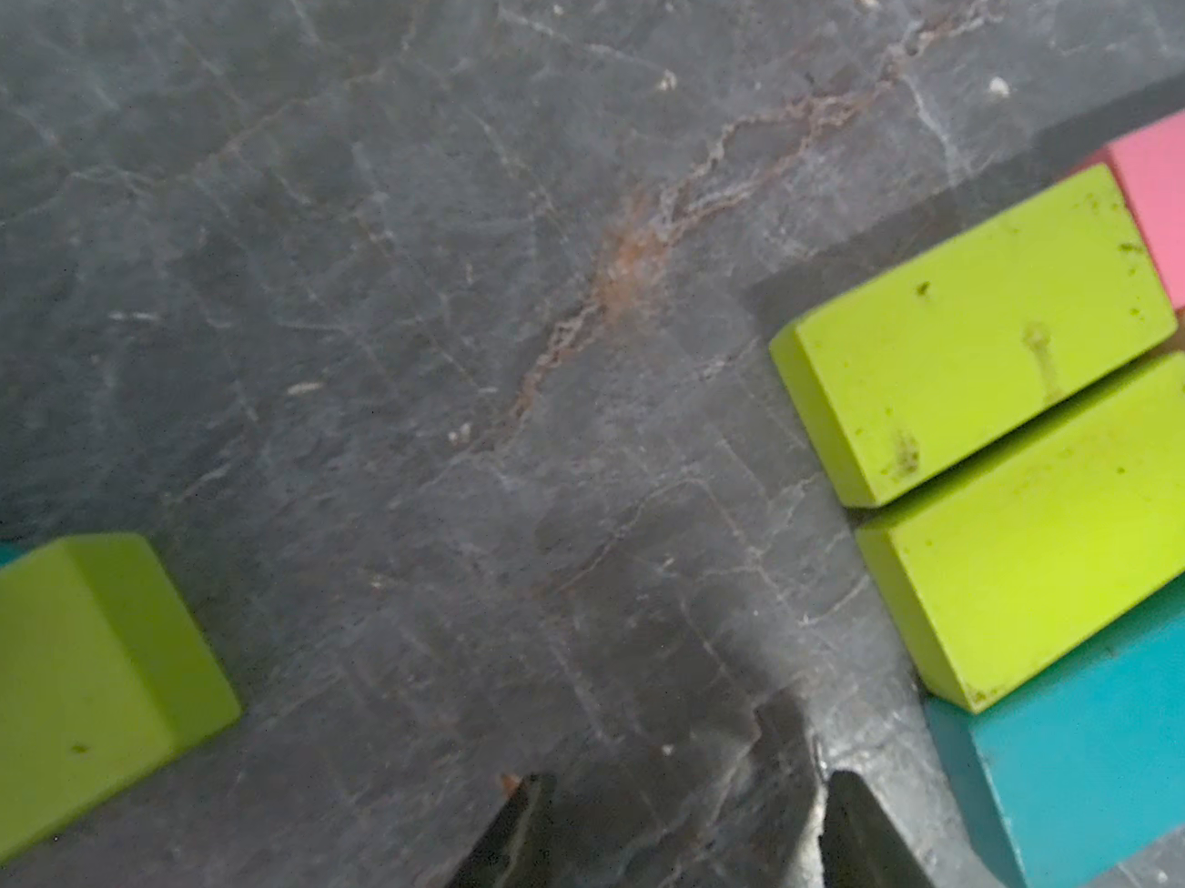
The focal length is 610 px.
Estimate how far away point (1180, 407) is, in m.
0.101
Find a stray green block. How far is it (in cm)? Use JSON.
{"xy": [923, 364], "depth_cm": 9.4}
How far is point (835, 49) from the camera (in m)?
0.110
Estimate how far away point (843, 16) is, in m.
0.110
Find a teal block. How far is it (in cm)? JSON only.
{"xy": [1183, 701], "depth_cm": 9.8}
